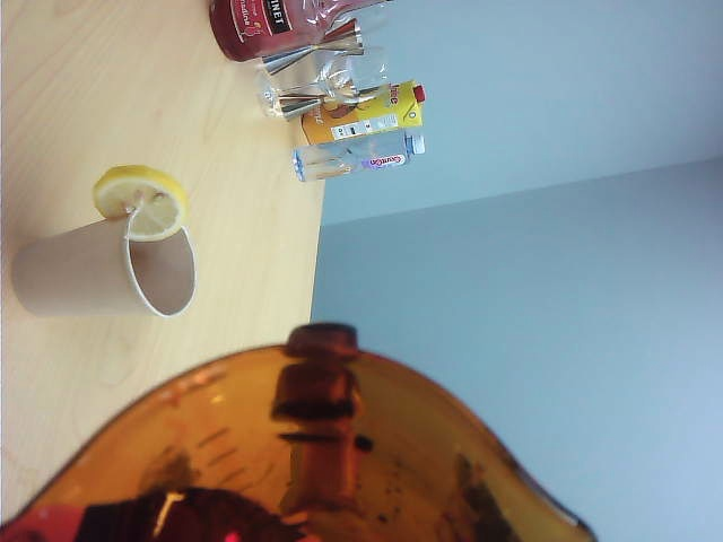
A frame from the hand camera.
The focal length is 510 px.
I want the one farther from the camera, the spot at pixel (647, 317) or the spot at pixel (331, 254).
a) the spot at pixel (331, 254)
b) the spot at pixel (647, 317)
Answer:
a)
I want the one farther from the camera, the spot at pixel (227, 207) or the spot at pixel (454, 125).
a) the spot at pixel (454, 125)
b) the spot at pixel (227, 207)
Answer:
a)
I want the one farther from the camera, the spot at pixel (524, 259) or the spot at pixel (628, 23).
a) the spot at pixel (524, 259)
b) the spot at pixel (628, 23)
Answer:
a)
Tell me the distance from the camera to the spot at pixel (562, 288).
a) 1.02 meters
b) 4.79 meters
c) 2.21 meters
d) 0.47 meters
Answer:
c)
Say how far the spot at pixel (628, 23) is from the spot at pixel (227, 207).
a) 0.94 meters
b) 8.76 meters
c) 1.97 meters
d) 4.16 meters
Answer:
c)
